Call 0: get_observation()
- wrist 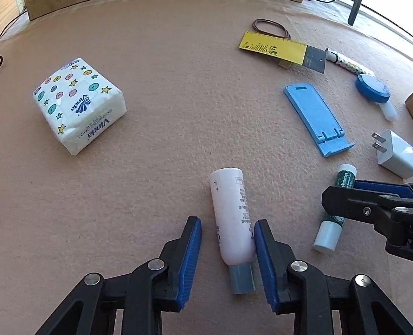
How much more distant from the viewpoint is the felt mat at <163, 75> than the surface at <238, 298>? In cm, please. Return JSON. {"answer_cm": 6.6}
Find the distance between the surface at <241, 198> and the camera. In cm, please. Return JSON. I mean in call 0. {"answer_cm": 11.8}
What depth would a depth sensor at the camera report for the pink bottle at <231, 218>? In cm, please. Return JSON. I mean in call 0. {"answer_cm": 11.3}
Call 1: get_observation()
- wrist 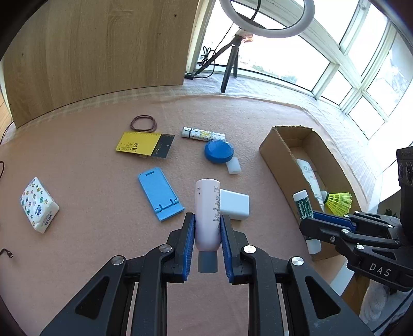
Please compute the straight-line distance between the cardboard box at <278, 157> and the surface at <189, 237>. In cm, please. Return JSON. {"answer_cm": 22.9}
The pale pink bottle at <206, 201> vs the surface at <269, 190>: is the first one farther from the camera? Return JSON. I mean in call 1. {"answer": false}
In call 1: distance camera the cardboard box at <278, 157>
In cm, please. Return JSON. {"answer_cm": 26.0}
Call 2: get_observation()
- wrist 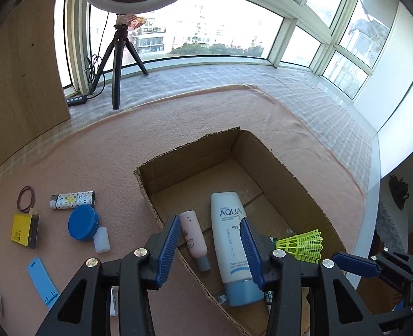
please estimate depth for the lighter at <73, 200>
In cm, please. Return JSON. {"answer_cm": 18.3}
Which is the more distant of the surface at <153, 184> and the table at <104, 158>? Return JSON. {"answer": "table at <104, 158>"}
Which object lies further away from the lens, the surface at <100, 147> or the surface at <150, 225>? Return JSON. {"answer": "surface at <100, 147>"}
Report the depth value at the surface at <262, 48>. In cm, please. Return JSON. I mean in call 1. {"answer_cm": 48.8}
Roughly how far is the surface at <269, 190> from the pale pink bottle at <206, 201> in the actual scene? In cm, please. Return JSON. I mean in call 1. {"answer_cm": 18.5}
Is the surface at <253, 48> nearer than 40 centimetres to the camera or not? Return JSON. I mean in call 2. {"answer": false}
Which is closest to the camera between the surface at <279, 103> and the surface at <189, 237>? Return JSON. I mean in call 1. {"answer": "surface at <189, 237>"}
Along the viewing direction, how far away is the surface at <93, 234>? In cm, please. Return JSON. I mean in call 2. {"answer_cm": 16.4}
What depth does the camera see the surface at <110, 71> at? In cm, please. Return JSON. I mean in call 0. {"answer_cm": 17.6}
